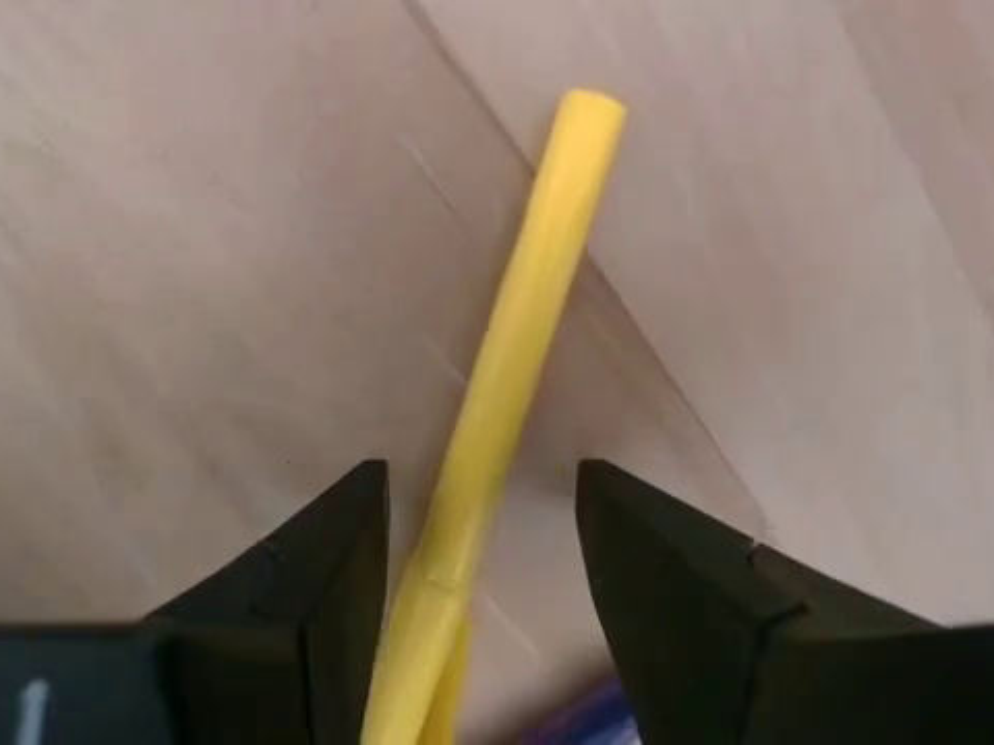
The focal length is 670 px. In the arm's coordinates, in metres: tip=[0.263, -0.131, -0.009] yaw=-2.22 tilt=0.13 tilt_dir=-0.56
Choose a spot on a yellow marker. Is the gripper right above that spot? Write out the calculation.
Yellow marker: pixel (510, 340)
Spot straight below the gripper: (489, 495)
Offset right in the picture ≈ 0.002 m
Offset up in the picture ≈ 0.027 m
Picture right, in the arm's axes = (cos(yaw), sin(yaw)) = (cos(-2.22), sin(-2.22)) = (-0.605, -0.797)
Picture up, in the arm's axes = (-sin(yaw), cos(yaw)) = (0.797, -0.605)
Move = offset right × picture right + offset up × picture up = 0.002 × (-0.605, -0.797) + 0.027 × (0.797, -0.605) = (0.020, -0.018) m
Target = tip + move = (0.263, -0.131) + (0.020, -0.018) = (0.283, -0.149) m
Length of the move = √(0.020² + (-0.018)²) = 0.027 m
Lined up (within 0.02 m)? 0.027 ≥ 0.02, so no
